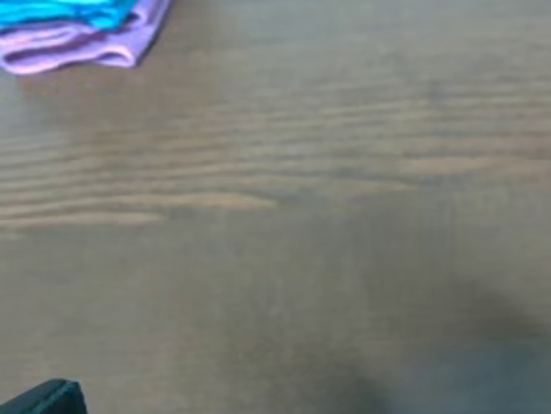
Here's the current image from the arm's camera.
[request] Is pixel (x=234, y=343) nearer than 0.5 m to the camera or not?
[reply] yes
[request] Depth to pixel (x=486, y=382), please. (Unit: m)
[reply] 0.249 m
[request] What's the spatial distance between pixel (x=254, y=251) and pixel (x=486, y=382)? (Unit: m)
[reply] 0.129 m
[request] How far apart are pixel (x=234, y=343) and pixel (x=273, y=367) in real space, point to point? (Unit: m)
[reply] 0.023 m
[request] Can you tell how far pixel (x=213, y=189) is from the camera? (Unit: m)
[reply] 0.346 m
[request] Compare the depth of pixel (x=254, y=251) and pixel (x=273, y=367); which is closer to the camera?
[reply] pixel (x=273, y=367)
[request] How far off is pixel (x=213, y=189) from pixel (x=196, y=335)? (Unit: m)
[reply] 0.089 m
